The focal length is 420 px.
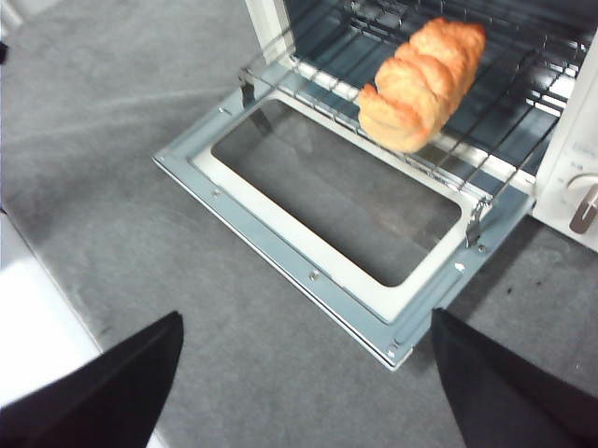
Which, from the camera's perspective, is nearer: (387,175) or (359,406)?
(359,406)

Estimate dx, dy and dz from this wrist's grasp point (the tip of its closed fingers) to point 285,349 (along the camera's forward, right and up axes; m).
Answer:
(0.211, -0.018, -0.071)

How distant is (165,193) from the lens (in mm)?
444

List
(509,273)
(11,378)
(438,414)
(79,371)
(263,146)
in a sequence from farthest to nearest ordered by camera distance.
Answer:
1. (263,146)
2. (11,378)
3. (509,273)
4. (438,414)
5. (79,371)

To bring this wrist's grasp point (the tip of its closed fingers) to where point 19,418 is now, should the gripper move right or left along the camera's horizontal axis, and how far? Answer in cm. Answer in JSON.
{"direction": "left", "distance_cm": 4.9}

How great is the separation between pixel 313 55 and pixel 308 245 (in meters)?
0.214

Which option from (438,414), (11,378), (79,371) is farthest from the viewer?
(11,378)

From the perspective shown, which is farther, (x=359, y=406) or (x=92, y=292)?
(x=92, y=292)

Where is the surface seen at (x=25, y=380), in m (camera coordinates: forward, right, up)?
(0.360, -0.240, -0.135)

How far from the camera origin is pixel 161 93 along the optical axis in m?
0.532

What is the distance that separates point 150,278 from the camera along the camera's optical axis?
392mm

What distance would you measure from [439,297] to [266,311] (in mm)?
140

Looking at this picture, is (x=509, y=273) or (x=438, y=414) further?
(x=509, y=273)

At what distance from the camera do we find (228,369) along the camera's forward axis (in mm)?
334

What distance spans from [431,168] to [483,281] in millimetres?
98

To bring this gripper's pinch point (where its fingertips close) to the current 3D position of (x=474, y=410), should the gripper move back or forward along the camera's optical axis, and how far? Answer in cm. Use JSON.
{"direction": "back", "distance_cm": 2.6}

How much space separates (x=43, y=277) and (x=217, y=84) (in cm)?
28.9

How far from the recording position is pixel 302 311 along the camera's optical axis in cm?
34.8

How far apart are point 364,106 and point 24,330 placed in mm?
361

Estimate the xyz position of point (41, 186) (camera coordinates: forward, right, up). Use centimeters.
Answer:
(48.4, -30.3, 4.2)

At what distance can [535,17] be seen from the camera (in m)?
0.333

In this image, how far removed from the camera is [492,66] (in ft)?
1.273

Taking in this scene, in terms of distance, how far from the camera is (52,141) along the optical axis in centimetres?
52.3

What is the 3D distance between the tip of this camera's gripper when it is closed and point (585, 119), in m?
0.202

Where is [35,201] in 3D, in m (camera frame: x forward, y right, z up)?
(0.473, -0.303, 0.024)

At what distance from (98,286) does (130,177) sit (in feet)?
0.422

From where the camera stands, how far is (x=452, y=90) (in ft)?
0.988
